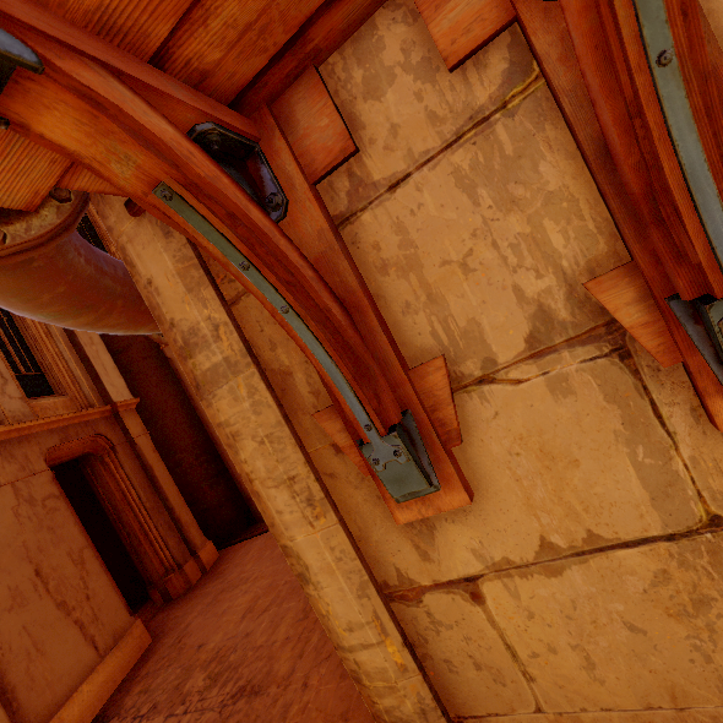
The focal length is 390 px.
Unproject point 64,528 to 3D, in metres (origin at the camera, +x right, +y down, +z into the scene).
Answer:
(-5.17, 2.93, 6.95)

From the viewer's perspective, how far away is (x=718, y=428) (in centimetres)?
102

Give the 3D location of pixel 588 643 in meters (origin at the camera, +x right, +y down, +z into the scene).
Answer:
(0.81, 1.00, 1.34)

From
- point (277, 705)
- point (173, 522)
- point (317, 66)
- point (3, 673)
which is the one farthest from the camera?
point (173, 522)

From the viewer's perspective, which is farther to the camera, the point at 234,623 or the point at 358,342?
the point at 234,623

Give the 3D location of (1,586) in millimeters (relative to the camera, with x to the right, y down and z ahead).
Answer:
(-5062, 3182, 5638)

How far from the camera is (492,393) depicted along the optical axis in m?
1.29

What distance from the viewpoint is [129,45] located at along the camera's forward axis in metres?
0.95

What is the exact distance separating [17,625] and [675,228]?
8.27 m

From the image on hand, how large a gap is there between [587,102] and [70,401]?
1073 cm

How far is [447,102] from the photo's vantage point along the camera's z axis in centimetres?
117

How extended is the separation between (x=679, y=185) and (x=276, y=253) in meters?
1.01

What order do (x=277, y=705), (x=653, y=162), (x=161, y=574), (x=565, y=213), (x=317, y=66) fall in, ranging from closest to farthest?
(x=653, y=162)
(x=565, y=213)
(x=317, y=66)
(x=277, y=705)
(x=161, y=574)

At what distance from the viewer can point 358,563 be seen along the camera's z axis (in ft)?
5.13

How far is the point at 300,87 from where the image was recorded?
130 cm

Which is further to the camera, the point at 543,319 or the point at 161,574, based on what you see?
the point at 161,574

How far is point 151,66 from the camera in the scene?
100 centimetres

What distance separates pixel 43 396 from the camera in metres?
8.41

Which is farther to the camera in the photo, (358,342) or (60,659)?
(60,659)

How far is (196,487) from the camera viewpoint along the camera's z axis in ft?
37.3

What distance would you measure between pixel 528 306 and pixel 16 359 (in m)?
10.5

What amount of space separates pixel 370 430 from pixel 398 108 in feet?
3.36

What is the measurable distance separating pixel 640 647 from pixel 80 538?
8658mm
